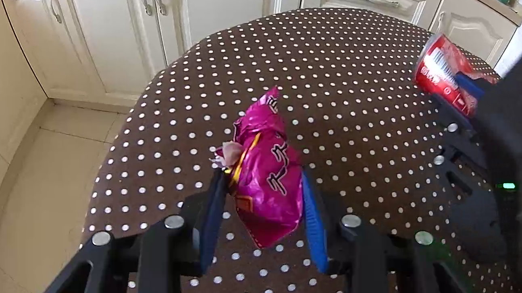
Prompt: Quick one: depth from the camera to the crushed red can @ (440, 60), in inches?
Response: About 6.6 inches from the camera.

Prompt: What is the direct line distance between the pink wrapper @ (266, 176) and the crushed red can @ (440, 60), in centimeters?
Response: Straight line: 17.8 centimeters.

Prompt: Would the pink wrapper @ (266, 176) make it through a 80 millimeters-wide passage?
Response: yes

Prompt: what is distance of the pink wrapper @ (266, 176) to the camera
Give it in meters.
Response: Looks like 0.106 meters.

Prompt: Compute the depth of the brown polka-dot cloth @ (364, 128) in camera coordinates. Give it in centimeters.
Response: 17.7 centimeters.

